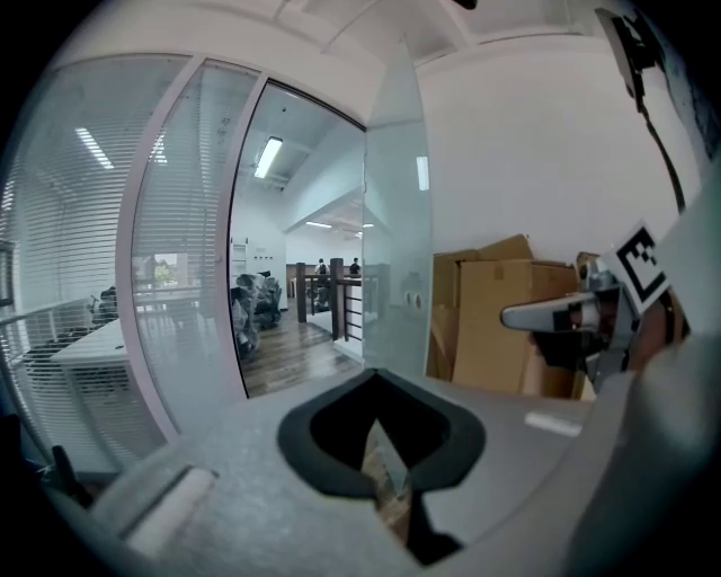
Prompt: The point at (435, 223) and the point at (328, 163): which is further from the camera?
Response: The point at (328, 163).

Prompt: Is the point at (499, 339) in excess of 4 feet from the lens? (Y/N)
Response: N.

Prompt: Please estimate how far the point at (334, 191) lies from the point at (499, 339). I need it in feet.
Response: 7.9 feet.

Prompt: How do the point at (257, 345) and the point at (301, 321) compare, which is closer to the camera?
Response: The point at (257, 345).

Prompt: Distance of the point at (328, 163) relative to the point at (435, 223) (feet)?
Response: 7.0 feet.

Prompt: Which is nearest the camera out of the point at (243, 381) and the point at (334, 191)?
Response: The point at (243, 381).

